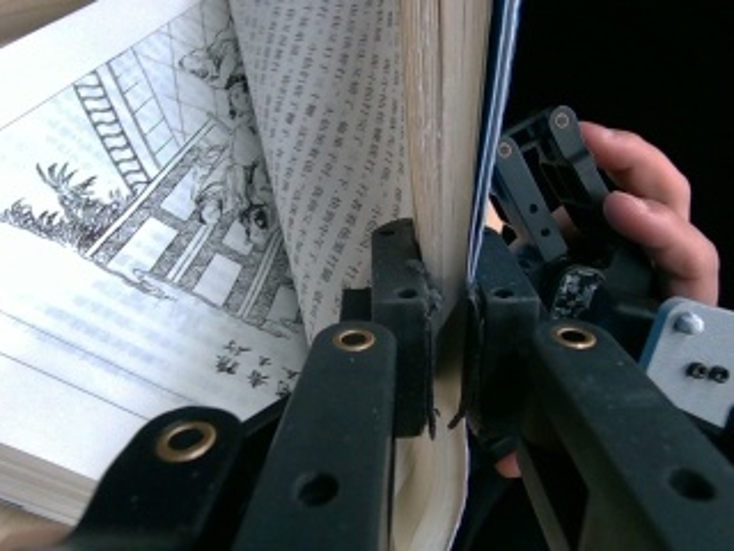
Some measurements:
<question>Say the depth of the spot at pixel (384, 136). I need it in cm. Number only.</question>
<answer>16.7</answer>
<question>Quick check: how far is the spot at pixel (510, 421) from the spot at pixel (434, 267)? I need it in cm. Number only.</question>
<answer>3.3</answer>
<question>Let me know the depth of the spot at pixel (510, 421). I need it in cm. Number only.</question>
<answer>9.3</answer>
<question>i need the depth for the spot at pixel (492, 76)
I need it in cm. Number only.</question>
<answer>8.8</answer>
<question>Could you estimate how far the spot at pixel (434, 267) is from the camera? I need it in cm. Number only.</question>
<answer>10.1</answer>
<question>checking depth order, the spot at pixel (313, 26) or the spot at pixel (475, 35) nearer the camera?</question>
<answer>spot at pixel (475, 35)</answer>
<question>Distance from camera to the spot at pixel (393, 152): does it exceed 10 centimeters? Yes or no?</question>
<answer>Yes.</answer>
